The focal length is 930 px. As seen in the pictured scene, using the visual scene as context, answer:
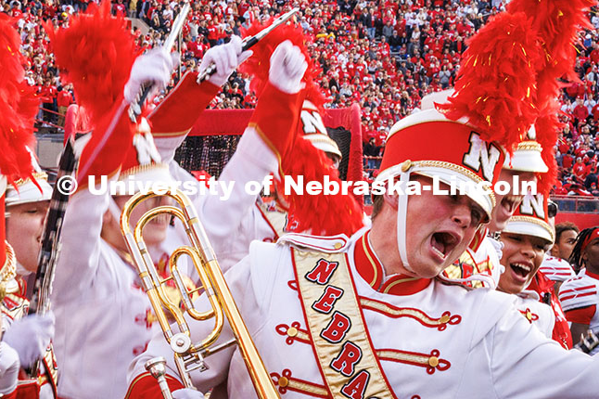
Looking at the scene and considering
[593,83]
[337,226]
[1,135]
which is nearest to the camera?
[1,135]

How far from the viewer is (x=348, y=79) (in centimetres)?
2148

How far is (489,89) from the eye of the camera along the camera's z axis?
2652mm

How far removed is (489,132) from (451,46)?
21.9 meters

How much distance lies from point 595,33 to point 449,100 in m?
23.8

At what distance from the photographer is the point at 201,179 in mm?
5919

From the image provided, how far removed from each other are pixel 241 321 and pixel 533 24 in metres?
1.48

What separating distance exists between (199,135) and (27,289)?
16.0 ft

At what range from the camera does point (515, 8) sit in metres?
3.24

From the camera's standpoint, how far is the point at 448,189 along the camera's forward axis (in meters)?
2.54

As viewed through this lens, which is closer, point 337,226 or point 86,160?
point 86,160

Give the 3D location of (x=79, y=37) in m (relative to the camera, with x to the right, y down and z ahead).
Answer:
(-0.77, -0.57, 3.26)

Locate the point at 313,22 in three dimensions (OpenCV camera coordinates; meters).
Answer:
(0.36, -4.46, 23.45)

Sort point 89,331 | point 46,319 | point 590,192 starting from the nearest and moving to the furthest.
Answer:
1. point 46,319
2. point 89,331
3. point 590,192

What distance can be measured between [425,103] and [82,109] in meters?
1.19

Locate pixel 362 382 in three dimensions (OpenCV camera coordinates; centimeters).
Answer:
(16, 47, 240)

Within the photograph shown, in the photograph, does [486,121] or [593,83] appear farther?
[593,83]

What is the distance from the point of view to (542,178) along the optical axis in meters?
4.01

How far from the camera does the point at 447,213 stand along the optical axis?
254cm

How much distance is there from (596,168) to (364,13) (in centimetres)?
842

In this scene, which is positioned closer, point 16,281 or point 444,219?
point 16,281

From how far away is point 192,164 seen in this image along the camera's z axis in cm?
865

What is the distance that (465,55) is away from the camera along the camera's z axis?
115 inches
